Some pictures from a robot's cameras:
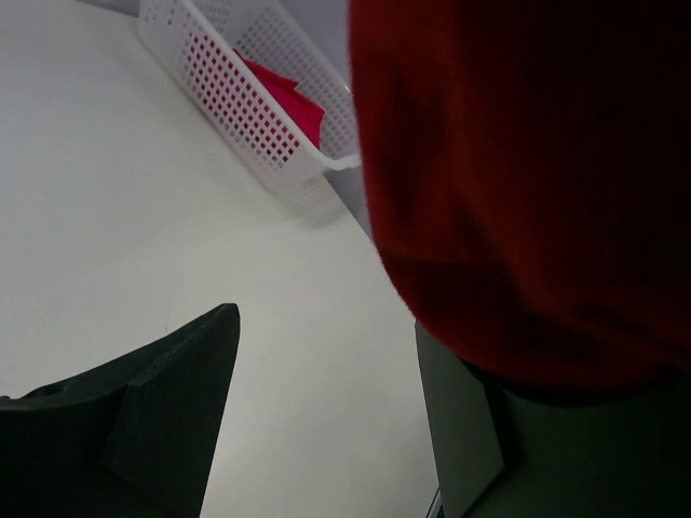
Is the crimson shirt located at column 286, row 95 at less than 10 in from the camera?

No

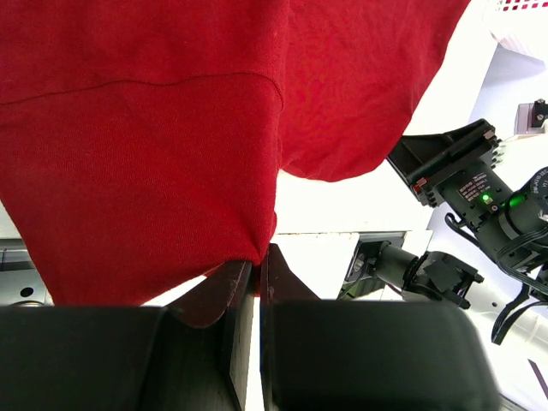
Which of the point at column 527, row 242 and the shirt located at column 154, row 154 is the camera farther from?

The point at column 527, row 242

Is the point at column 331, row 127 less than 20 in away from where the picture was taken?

Yes

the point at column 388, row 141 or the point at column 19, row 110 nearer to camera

The point at column 19, row 110

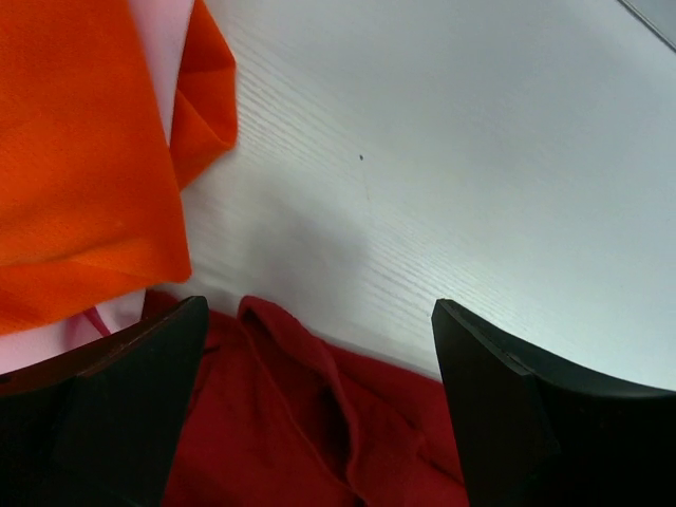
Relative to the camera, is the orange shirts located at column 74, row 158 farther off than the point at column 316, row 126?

No

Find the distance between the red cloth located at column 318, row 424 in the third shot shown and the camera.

7.9 in

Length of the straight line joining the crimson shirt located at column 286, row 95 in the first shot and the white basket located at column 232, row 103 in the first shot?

5.9 in

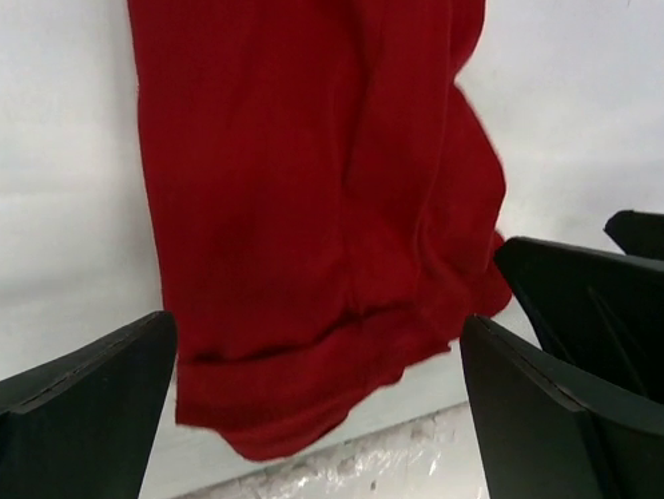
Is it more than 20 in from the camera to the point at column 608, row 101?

No

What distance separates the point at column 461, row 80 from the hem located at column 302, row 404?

6.1 in

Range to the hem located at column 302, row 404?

8.4 in

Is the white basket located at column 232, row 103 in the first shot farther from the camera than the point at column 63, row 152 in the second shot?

Yes

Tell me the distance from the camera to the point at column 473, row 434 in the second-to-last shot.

4.2 in

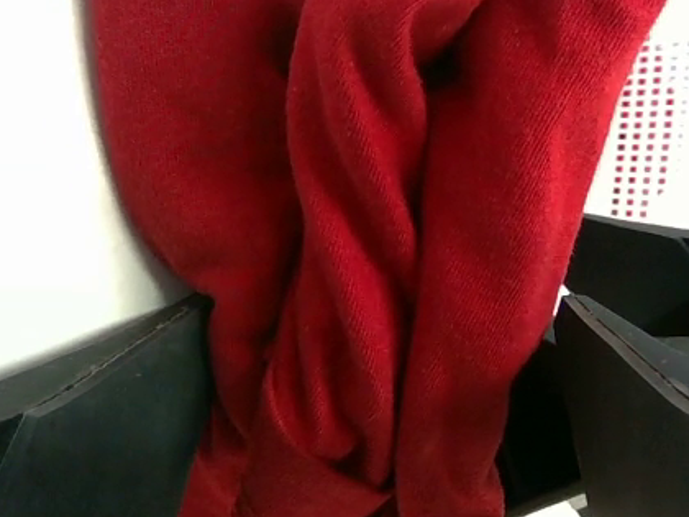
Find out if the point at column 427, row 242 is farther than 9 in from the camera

No

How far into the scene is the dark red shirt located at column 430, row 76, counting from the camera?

4.2 in

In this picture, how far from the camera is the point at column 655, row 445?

3.4 in

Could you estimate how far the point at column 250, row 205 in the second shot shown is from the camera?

5.9 in

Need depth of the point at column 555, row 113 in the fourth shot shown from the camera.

10.6 in

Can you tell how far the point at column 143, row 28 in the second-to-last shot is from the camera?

6.1 in

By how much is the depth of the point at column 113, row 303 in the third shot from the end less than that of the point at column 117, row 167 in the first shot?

10.2 in

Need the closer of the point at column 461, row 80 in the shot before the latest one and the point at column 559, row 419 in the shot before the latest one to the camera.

The point at column 559, row 419 in the shot before the latest one

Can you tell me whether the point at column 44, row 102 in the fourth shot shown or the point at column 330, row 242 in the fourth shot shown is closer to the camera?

The point at column 44, row 102 in the fourth shot shown

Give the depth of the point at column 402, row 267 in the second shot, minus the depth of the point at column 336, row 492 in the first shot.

6.8 in

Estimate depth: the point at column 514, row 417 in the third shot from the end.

3.2 in

